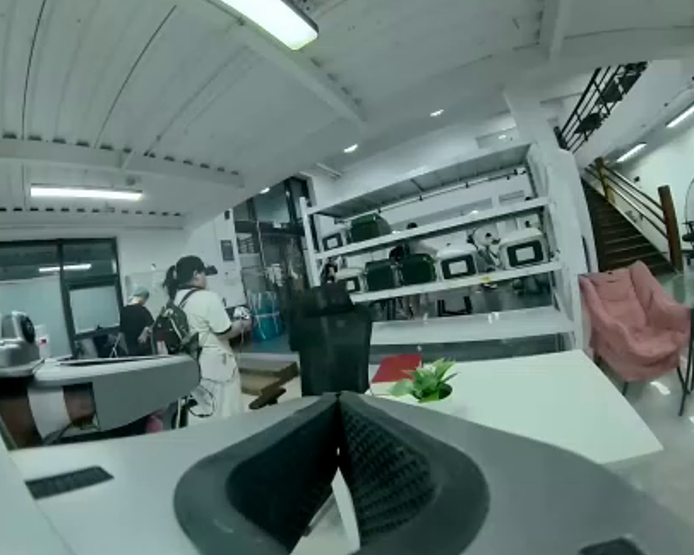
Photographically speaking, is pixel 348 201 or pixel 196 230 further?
pixel 196 230

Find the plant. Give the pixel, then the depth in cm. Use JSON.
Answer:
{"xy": [430, 381], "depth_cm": 62.8}

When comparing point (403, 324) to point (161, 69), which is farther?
point (403, 324)

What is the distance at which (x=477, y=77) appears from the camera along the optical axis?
73.82 inches

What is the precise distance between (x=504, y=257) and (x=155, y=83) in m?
2.82

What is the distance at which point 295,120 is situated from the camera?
93.51 inches

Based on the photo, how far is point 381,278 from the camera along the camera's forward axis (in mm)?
2164

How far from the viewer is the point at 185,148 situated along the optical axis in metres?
2.30

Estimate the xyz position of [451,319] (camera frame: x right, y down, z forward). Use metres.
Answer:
(0.953, 0.387, 2.257)

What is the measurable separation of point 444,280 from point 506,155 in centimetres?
104.0

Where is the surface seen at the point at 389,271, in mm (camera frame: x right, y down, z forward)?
(357, -49, 2122)

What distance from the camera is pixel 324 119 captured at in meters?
2.46

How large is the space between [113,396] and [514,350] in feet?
8.72

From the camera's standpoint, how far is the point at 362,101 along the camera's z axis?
7.590 ft

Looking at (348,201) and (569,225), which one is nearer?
(569,225)

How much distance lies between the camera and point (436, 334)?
1.95 meters

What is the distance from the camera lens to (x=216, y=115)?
1961 millimetres

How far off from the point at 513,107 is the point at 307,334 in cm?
258.7
